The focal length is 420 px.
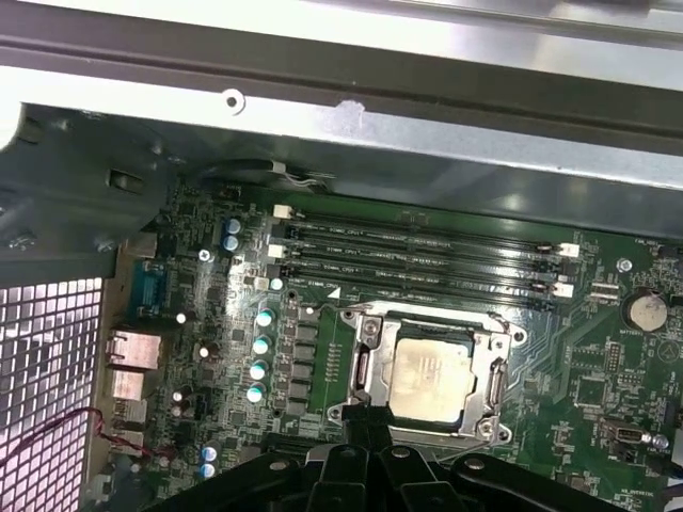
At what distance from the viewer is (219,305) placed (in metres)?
0.236

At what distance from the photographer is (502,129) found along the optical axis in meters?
0.082

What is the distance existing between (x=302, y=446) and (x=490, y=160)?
20.2 cm

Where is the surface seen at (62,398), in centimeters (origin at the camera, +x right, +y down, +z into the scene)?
(-11.9, 5.9, 17.8)

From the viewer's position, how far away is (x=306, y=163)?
0.181 metres

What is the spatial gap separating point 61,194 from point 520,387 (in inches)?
9.22

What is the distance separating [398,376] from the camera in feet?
0.749

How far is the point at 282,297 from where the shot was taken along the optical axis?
0.770ft

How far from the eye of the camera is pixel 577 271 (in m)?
0.235

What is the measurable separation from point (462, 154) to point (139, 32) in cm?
6.8

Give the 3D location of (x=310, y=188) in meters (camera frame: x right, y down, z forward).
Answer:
(-0.016, -0.038, 0.220)

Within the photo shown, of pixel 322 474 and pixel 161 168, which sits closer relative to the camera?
pixel 322 474

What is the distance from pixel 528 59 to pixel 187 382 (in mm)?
280

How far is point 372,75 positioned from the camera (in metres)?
0.081

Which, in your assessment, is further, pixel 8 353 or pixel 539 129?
pixel 8 353

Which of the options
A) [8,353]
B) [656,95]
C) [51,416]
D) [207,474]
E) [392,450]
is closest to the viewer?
[656,95]

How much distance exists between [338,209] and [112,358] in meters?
0.138

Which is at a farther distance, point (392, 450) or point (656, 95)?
point (392, 450)

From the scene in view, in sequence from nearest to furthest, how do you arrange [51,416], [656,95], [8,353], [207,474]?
[656,95] → [8,353] → [51,416] → [207,474]

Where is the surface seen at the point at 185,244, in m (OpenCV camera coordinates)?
(-0.087, -0.009, 0.235)

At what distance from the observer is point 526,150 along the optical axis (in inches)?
3.26

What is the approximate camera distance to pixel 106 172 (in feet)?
0.460

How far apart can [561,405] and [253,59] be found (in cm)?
24.3
